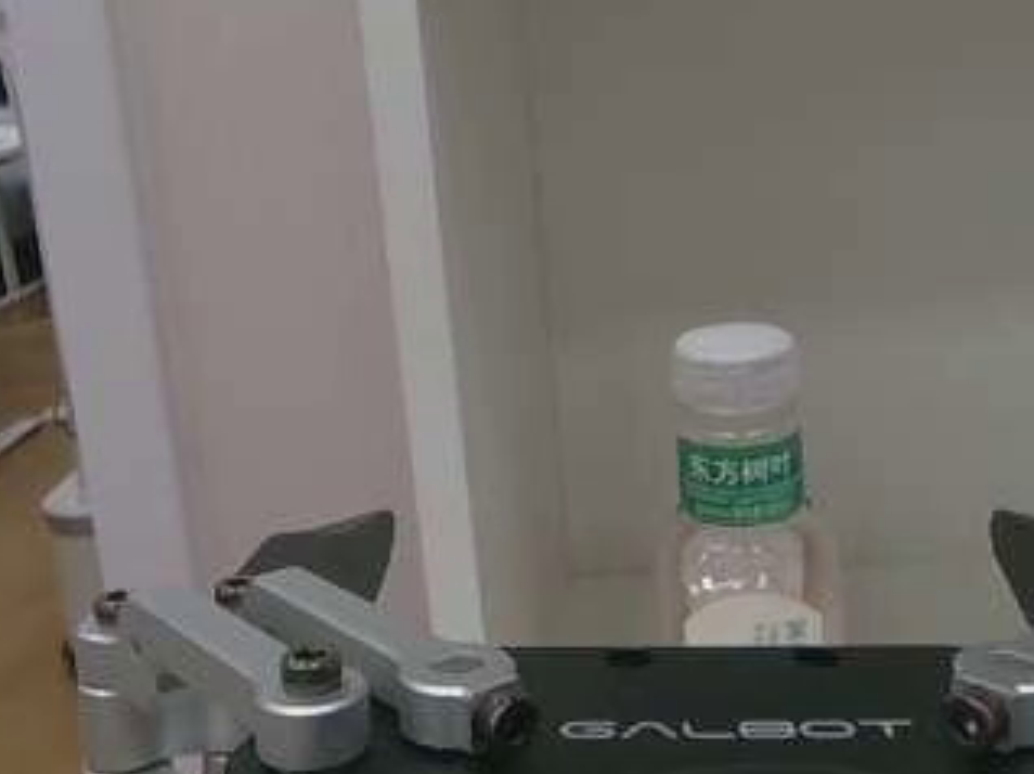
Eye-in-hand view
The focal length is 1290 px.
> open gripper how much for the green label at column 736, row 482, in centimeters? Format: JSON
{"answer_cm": 2.7}
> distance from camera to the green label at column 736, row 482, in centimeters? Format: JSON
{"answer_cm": 40.8}
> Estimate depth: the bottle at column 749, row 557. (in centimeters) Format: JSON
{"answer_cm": 41.1}
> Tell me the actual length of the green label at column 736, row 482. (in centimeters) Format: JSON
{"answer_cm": 4.0}
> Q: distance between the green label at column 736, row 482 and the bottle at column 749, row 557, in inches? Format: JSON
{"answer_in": 1.0}
